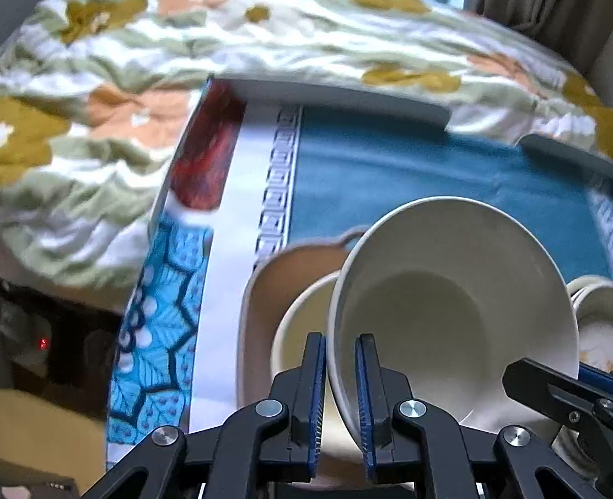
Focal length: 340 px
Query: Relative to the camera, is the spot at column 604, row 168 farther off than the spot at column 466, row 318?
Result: Yes.
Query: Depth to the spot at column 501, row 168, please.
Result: About 33.6 centimeters.
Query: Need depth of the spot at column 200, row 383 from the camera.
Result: About 22.0 centimeters.
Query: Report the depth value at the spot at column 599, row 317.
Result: About 23.1 centimeters.
